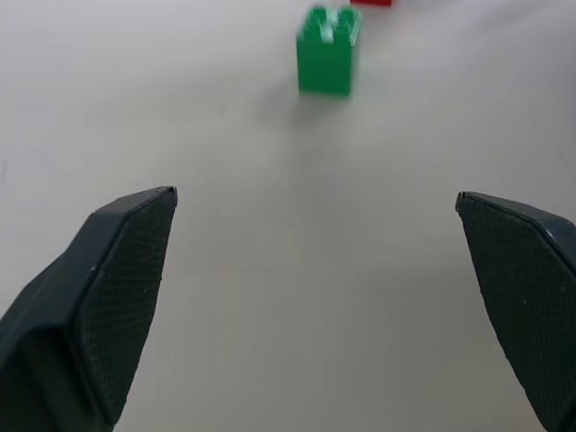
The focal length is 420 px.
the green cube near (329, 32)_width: 1.3 in
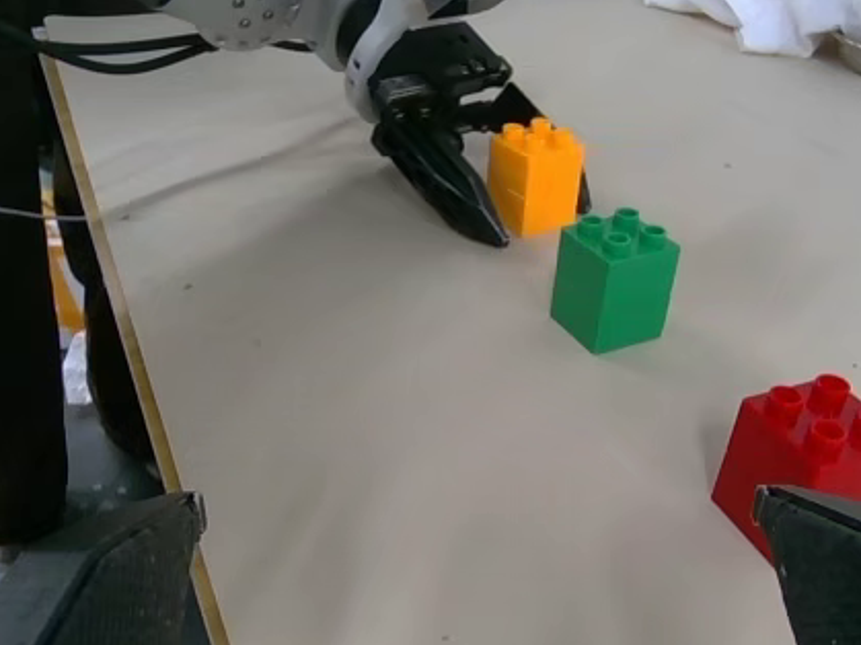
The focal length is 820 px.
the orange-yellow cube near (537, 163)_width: 1.6 in
